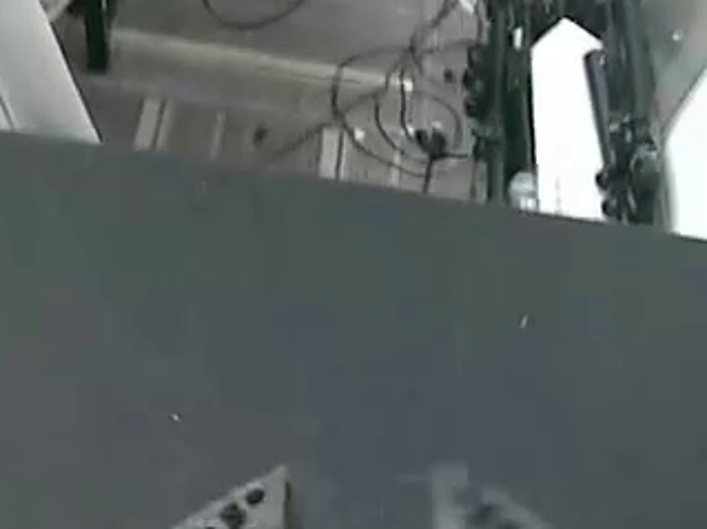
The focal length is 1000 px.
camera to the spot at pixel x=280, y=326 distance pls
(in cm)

34.0 cm

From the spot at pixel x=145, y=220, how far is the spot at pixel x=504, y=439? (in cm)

14.5 cm

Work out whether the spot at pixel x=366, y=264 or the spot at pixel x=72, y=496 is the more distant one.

the spot at pixel x=366, y=264

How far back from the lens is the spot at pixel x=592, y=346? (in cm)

35.4 cm

